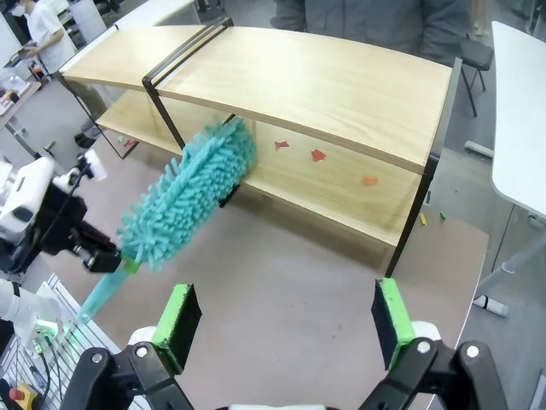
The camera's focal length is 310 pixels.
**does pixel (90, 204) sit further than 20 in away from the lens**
yes

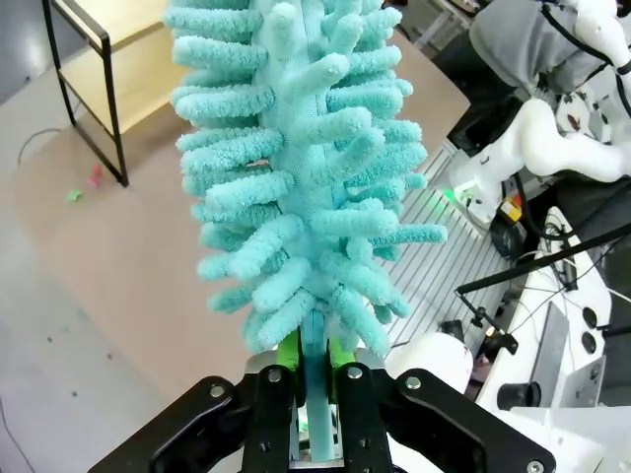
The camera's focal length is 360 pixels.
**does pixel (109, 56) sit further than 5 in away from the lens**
yes

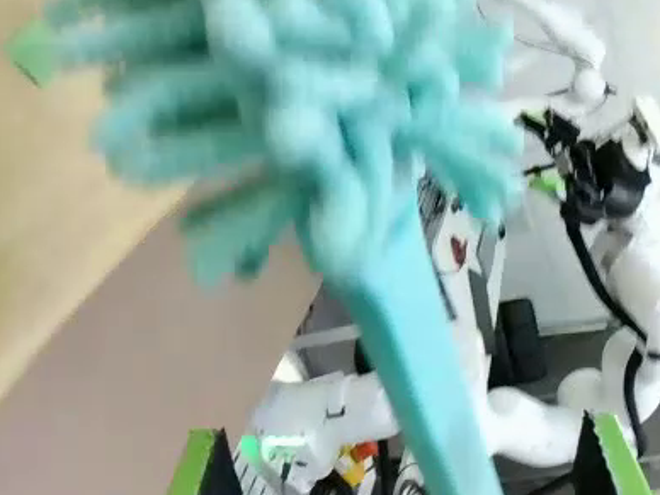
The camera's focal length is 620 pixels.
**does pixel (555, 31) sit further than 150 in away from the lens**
no

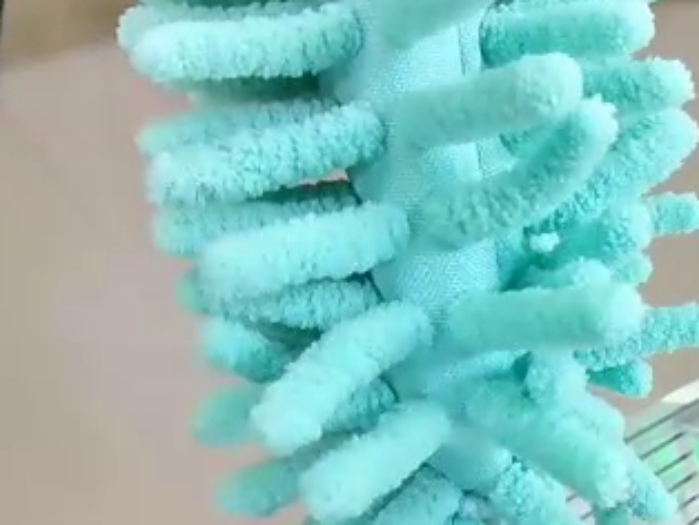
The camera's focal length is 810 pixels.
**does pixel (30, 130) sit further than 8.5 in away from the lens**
yes

